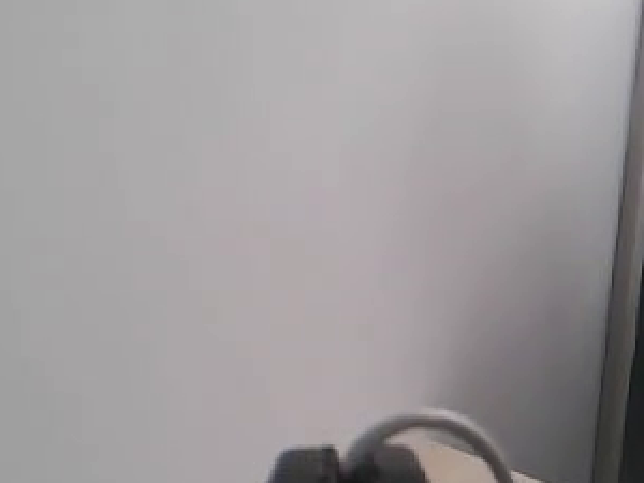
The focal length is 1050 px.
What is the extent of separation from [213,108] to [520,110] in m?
0.504

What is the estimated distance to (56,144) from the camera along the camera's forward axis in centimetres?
60.4

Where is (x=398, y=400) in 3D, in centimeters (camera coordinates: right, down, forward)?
(7.6, 15.9, 105.6)

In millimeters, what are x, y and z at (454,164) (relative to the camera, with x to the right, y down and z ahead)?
(129, -75, 1027)

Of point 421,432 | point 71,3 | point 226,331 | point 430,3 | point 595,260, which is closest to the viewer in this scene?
point 71,3

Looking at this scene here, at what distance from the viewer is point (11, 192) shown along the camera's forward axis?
23.07 inches

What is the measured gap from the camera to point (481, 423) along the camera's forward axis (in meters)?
1.259

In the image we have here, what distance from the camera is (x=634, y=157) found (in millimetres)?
1448

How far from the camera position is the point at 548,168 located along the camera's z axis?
123.0 cm

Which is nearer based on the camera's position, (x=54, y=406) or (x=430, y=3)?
(x=54, y=406)

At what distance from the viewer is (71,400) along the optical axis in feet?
2.193

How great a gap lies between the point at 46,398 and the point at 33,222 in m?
0.115

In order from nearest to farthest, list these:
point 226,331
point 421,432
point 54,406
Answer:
point 54,406
point 226,331
point 421,432

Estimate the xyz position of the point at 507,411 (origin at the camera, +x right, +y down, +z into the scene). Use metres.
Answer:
(0.232, 0.212, 1.316)

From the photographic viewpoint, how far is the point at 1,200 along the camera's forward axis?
58.2 cm

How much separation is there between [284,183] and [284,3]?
0.135 m

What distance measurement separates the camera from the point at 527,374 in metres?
1.340

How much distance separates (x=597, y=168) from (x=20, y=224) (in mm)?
938

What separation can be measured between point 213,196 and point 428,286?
37.2 centimetres

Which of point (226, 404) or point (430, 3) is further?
point (430, 3)

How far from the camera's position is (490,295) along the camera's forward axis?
1180 millimetres

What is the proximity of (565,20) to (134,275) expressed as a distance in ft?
2.198
